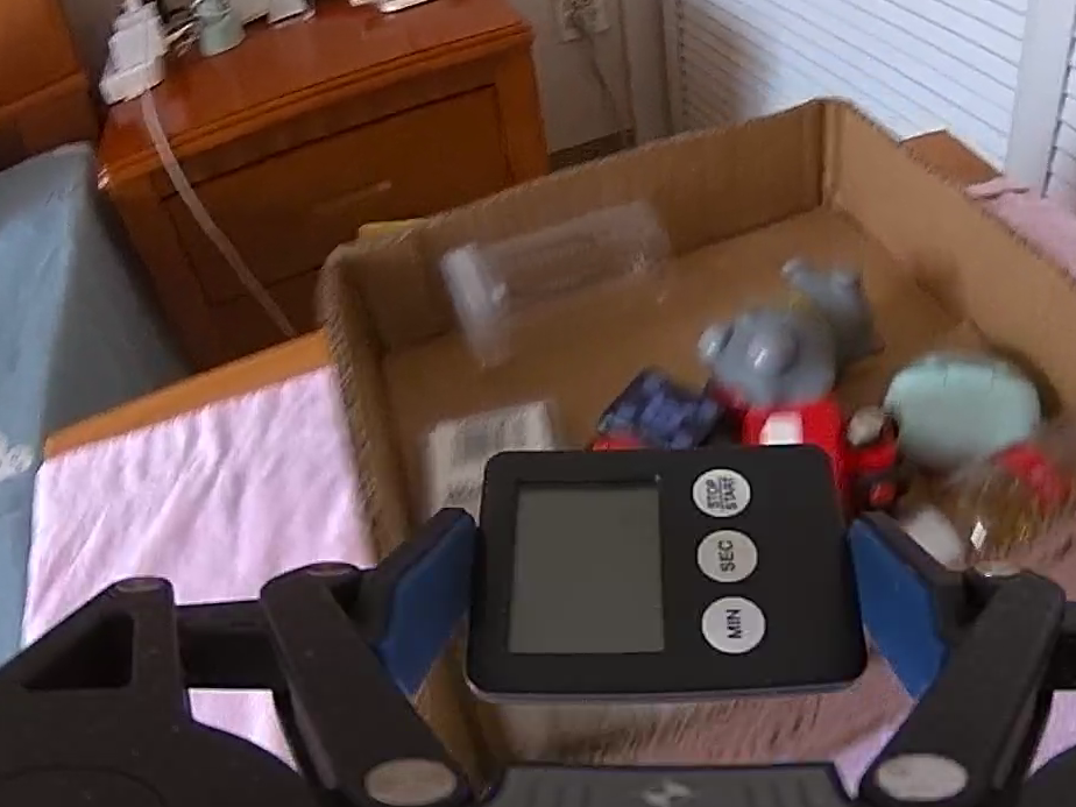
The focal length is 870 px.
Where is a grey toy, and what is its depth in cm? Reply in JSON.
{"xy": [776, 355], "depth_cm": 30.0}
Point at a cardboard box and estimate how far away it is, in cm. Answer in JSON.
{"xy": [814, 182], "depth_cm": 43.5}
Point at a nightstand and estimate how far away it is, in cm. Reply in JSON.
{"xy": [341, 119], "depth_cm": 82.3}
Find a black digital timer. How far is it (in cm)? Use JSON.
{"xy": [698, 571], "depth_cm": 14.3}
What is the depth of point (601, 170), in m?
0.377
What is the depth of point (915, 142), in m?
0.512
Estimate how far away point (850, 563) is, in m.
0.143
